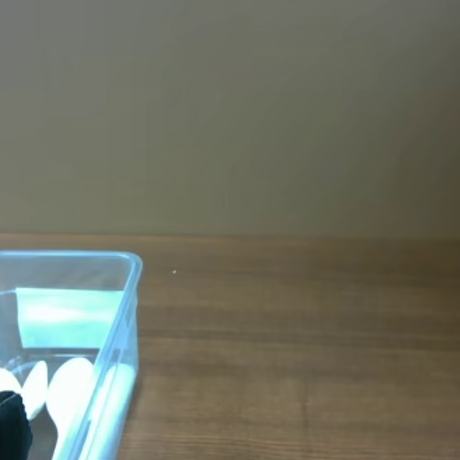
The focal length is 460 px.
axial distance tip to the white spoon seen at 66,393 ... 18.9 centimeters
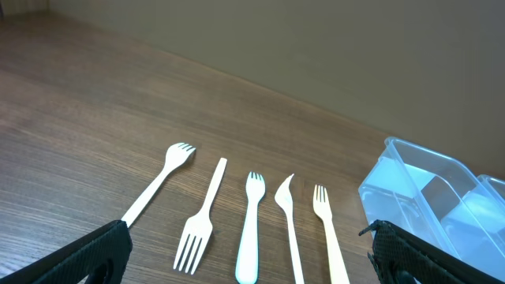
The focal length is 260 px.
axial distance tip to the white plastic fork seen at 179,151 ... 22.5 centimeters
